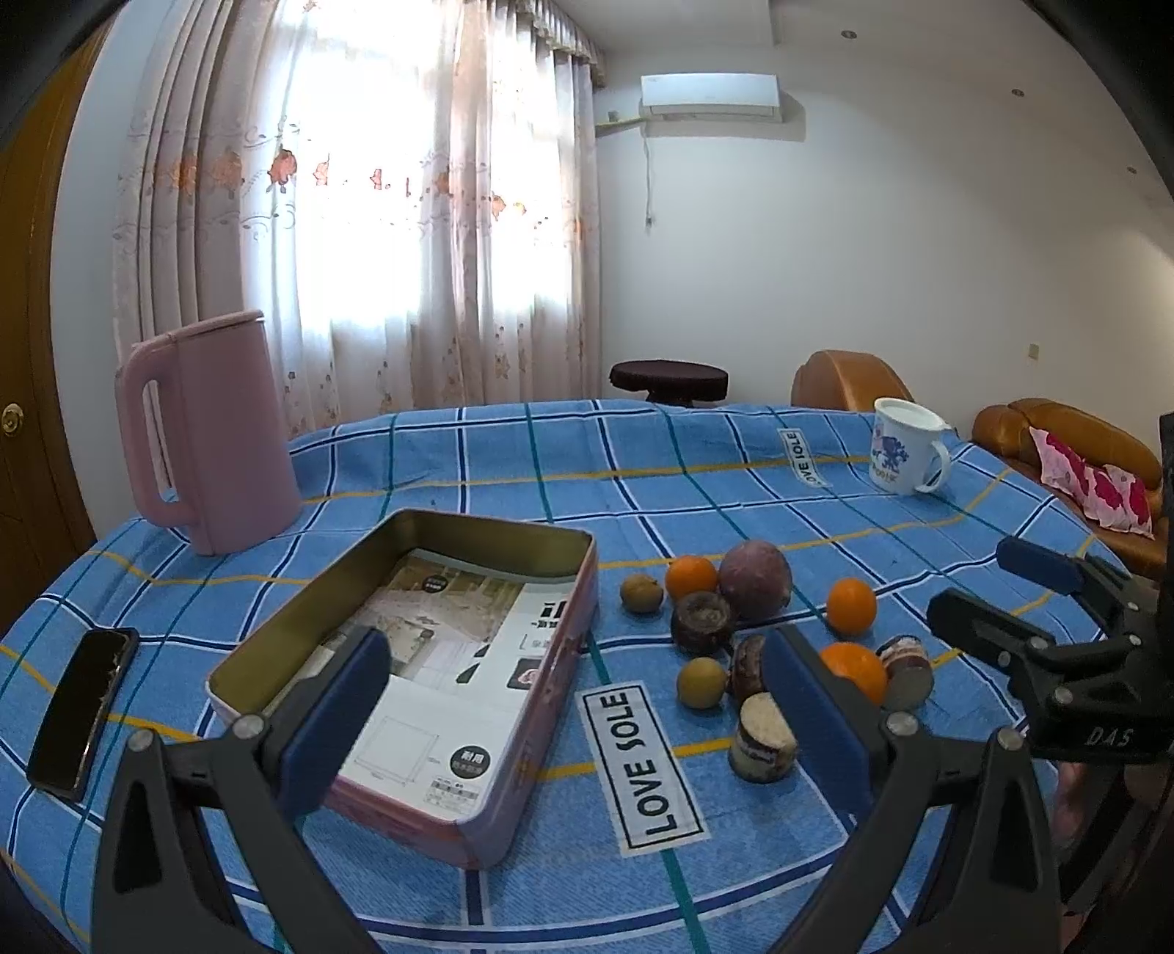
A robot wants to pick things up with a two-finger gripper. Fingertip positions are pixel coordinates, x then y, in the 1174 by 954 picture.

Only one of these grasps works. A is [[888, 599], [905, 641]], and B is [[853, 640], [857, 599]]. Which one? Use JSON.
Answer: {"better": "B", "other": "misses"}

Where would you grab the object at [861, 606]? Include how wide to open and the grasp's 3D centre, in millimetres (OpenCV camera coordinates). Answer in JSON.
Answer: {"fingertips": [[809, 623], [885, 609]], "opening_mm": 68, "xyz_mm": [180, 75, 247]}

